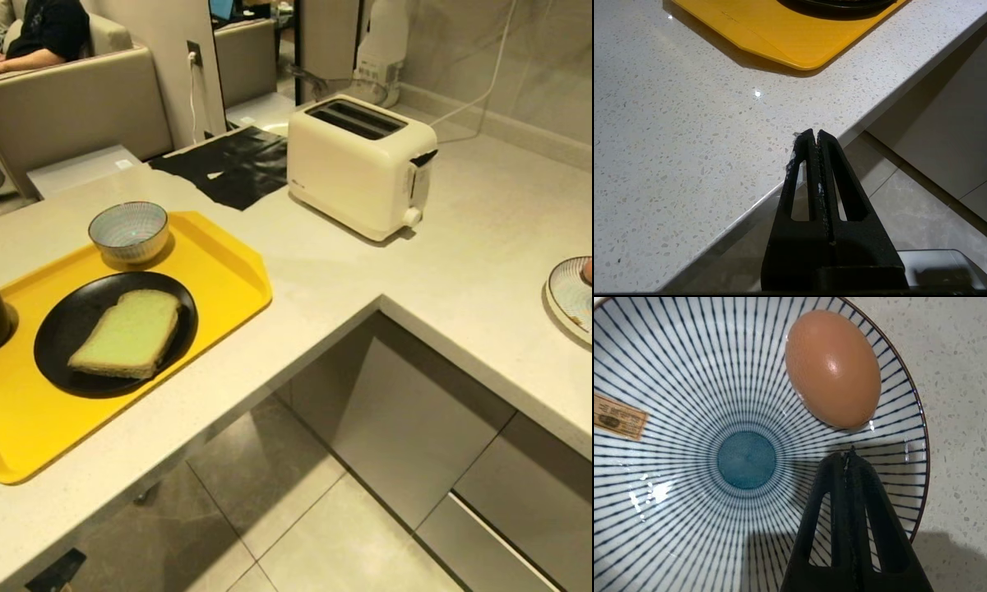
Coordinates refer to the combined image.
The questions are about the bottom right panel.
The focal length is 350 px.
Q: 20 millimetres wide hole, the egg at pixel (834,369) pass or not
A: No.
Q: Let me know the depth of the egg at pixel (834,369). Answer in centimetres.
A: 16.0 centimetres.
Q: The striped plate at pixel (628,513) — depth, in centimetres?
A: 16.5 centimetres.
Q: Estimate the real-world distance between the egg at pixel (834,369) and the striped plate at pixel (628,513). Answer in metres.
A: 0.119 metres.
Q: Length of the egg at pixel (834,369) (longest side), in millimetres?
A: 60 millimetres.
